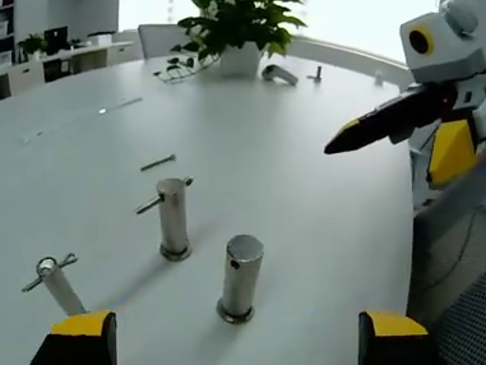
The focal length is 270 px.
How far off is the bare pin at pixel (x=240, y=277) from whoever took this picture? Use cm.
It's roughly 14.4 centimeters from the lens.

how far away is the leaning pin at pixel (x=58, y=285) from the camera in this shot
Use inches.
Maybe 4.7 inches.

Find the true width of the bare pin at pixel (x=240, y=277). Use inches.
Around 0.7 inches, I'd say.

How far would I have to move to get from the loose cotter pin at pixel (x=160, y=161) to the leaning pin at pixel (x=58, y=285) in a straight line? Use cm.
I'd say 23.3 centimeters.

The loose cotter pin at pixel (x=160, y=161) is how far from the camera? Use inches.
13.1 inches or so.

